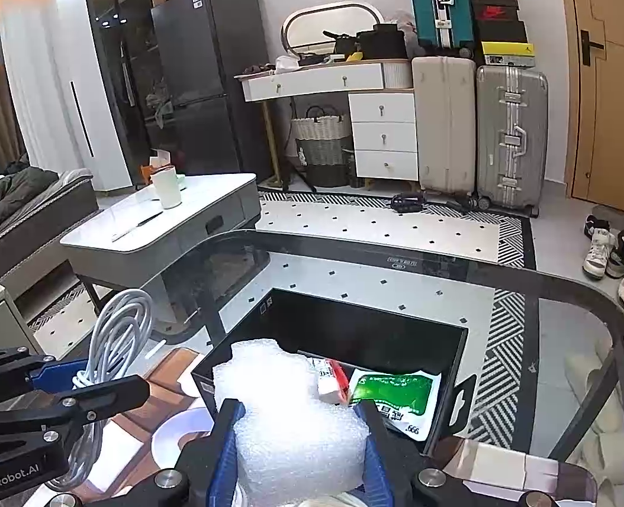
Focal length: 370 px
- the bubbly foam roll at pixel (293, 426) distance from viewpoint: 10.0 cm
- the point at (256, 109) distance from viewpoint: 218.2 cm
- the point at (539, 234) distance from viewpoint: 142.9 cm
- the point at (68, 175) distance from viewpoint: 162.2 cm
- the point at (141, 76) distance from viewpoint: 231.3 cm
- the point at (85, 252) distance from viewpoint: 103.6 cm
